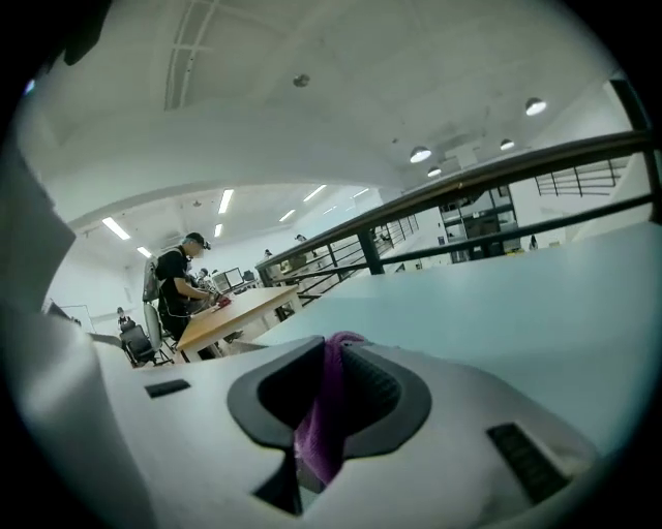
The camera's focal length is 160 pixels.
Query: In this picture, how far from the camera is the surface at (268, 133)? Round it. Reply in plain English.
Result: Looks like 2.0 metres.
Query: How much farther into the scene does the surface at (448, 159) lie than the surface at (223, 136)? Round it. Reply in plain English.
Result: The surface at (448, 159) sits 2.5 metres further back.
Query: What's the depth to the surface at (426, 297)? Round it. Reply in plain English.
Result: Roughly 0.3 metres.
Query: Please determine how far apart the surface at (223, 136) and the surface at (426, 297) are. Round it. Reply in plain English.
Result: ~2.8 metres
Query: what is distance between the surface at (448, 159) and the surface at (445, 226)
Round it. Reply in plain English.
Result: It comes to 2.7 metres.
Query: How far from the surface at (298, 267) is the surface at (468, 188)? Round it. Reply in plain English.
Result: It's about 2.2 metres.
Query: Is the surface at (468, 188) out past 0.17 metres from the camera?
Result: yes
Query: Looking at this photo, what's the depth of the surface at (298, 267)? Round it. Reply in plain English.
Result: It's 2.3 metres away.
